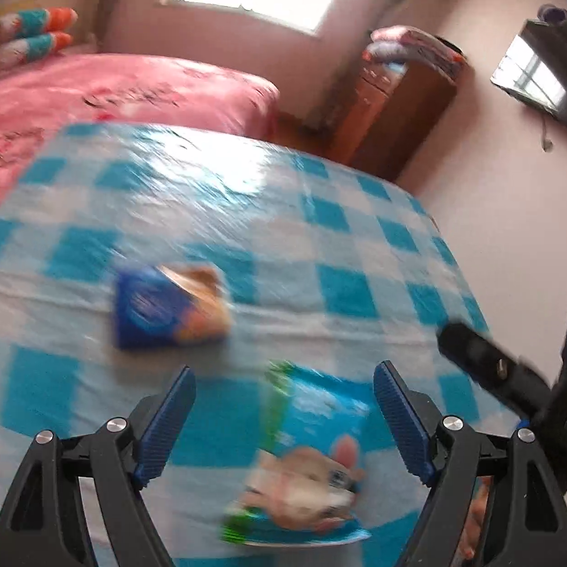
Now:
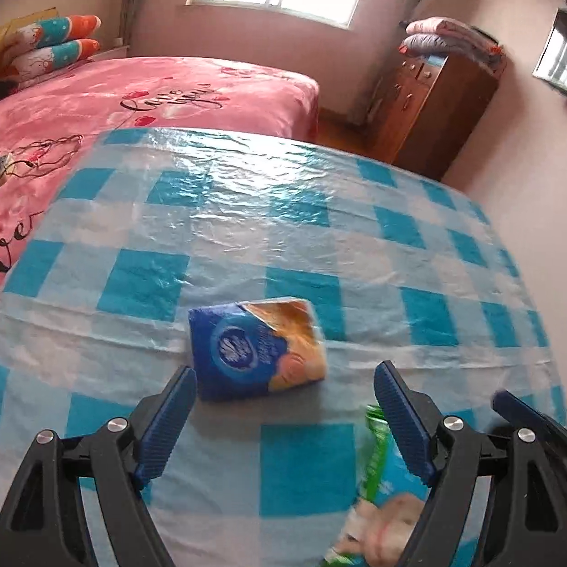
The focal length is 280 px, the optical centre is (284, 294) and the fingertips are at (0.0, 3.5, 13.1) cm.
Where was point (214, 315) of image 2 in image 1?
[135, 277]
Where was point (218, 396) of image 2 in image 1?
[132, 346]
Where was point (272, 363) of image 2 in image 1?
[180, 318]
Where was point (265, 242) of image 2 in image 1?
[192, 223]
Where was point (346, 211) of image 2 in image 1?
[274, 199]
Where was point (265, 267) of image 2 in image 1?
[189, 243]
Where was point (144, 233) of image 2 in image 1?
[87, 213]
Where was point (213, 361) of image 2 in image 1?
[131, 316]
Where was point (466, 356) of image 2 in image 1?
[384, 330]
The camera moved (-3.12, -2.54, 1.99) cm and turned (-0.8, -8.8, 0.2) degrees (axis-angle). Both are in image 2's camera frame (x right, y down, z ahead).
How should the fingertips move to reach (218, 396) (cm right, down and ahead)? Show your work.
Same point in image 1: (132, 346)
Lens distortion: large, but it has little effect on this depth
Without the rotation = (132, 346) rotated by (0.8, 8.8, -0.2) degrees = (184, 339)
Disparity in y = 339 − 396 = -57 px
Pixels from centre = 339 − 294 = 45 px
Depth = (focal length × move down − pixels from centre × move ahead) ÷ disparity = (280 × (-2.54) − 45 × 1.99) ÷ (-57) = (-711.2 − 89.55) ÷ (-57) = -800.75 ÷ (-57) = 14.0 cm
Right of the camera ≈ -3.6 cm
Down from the camera ≈ 5.5 cm
From the fingertips = (right, down, depth) − fingertips = (-3.6, 5.5, 14.0) − (0.0, 3.5, 13.1) = (-3.6, 2.0, 0.9) cm
Is that point where the fingertips would close? no
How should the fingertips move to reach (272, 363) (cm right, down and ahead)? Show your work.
Same point in image 1: (180, 318)
Lens distortion: small
Without the rotation = (180, 318) rotated by (0.8, 8.8, -0.2) degrees = (227, 313)
Disparity in y = 313 − 363 = -50 px
Pixels from centre = 313 − 294 = 19 px
Depth = (focal length × move down − pixels from centre × move ahead) ÷ disparity = (280 × (-2.54) − 19 × 1.99) ÷ (-50) = (-711.2 − 37.81) ÷ (-50) = -749.01 ÷ (-50) = 15.0 cm
Right of the camera = (x − centre x) × depth ÷ focal length = (272 − 284) × 15.0 ÷ 280 = -0.6 cm
Down from the camera = (y − centre y) × depth ÷ focal length = (363 − 294) × 15.0 ÷ 280 = 3.7 cm
From the fingertips = (right, down, depth) − fingertips = (-0.6, 3.7, 15.0) − (0.0, 3.5, 13.1) = (-0.6, 0.2, 1.9) cm
Is that point where the fingertips would close? no
